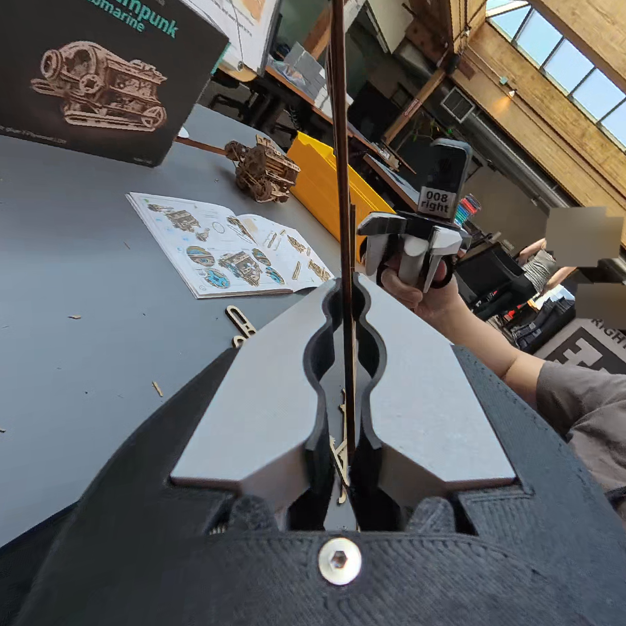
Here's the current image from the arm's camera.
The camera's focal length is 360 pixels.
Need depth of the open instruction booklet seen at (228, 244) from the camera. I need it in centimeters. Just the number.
43.5
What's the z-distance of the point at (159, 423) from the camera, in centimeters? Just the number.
7.9
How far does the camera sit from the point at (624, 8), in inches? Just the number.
121.9
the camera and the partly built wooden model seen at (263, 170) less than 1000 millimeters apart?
yes
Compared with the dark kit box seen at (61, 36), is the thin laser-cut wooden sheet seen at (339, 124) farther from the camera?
no
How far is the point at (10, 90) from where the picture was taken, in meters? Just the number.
0.308
